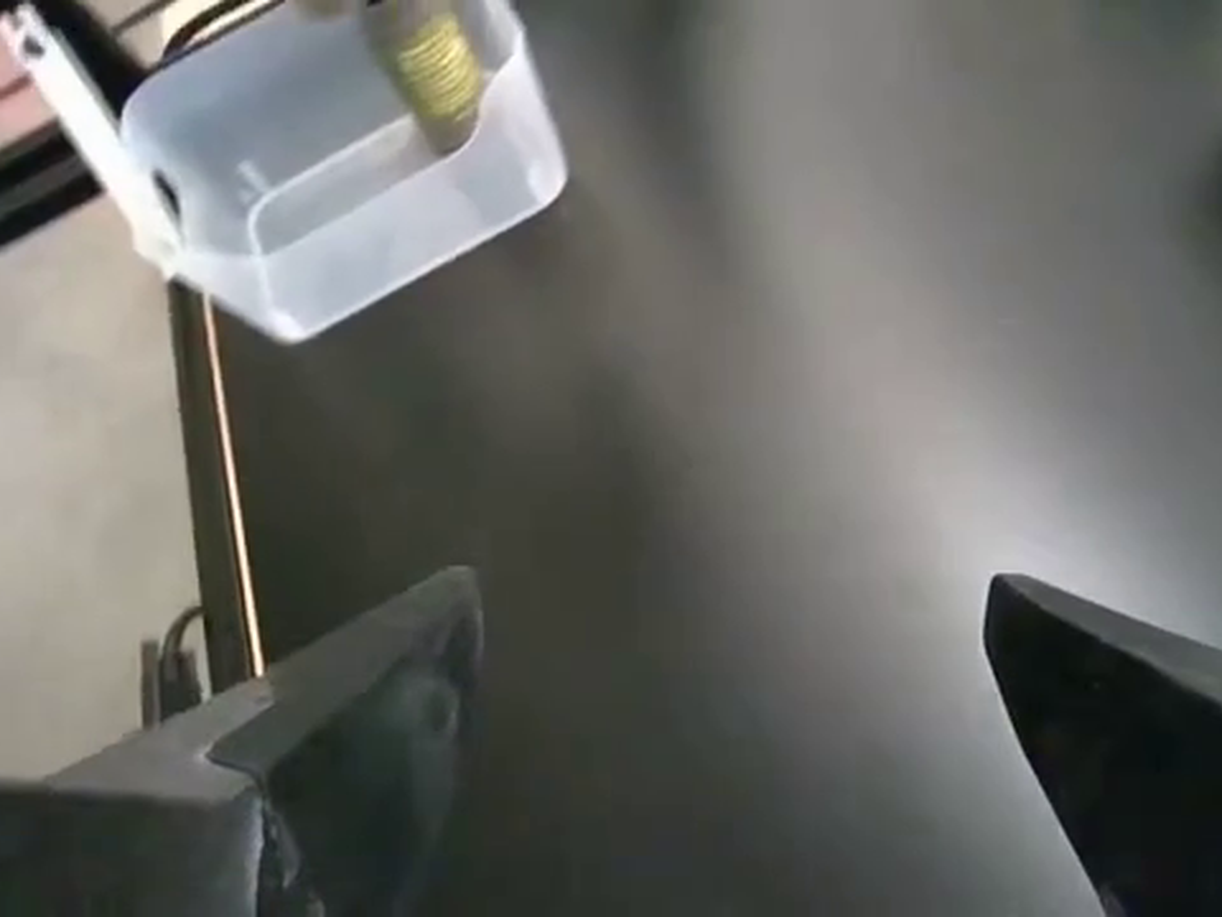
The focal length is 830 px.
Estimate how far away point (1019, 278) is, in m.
0.34
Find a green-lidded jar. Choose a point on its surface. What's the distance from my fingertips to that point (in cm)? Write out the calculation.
Where the fingertips would meet: pixel (743, 604), depth ≈ 10.9 cm
Green-lidded jar: pixel (434, 67), depth ≈ 41.7 cm
Ahead = object depth - fingertip depth = 41.7 - 10.9 = 30.8 cm
Right of the fingertips ≈ -12.7 cm
Down from the fingertips ≈ -22.0 cm
Total distance = √(ahead² + right² + down²) = √(30.8² + (-12.7)² + (-22.0)²) = 39.9 cm
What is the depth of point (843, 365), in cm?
34.4
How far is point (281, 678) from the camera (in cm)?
7.3
